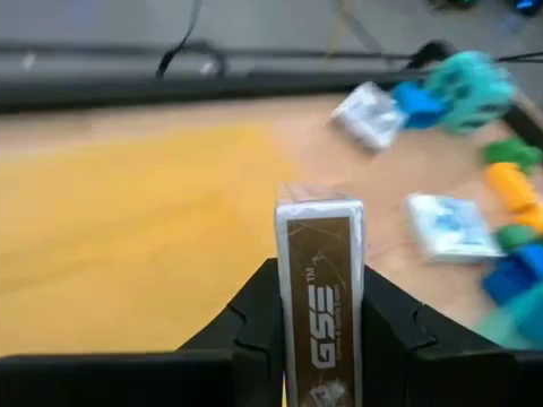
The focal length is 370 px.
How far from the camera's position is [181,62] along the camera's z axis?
162.9 cm

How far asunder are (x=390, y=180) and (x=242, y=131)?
0.539 ft

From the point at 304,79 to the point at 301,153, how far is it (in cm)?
9.9

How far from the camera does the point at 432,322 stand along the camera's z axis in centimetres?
6.6

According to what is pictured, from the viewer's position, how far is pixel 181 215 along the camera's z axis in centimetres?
25.7

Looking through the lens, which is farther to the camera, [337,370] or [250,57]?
[250,57]

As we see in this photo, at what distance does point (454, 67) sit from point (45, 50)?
1533mm

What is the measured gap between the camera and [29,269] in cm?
20.0

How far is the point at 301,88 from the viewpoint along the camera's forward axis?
39.3 cm

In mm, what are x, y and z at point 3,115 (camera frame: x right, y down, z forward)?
(-179, -59, 245)

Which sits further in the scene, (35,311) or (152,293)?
(152,293)

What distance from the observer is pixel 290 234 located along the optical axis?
77mm

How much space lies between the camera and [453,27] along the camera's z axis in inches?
146.89

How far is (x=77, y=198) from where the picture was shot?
0.232m

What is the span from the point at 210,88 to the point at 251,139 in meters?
0.058

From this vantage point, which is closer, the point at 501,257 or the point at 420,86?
the point at 501,257

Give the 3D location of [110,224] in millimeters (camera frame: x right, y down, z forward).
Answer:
(-102, 13, 233)

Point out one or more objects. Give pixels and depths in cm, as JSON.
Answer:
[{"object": "card", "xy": [319, 287], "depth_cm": 7.8}]
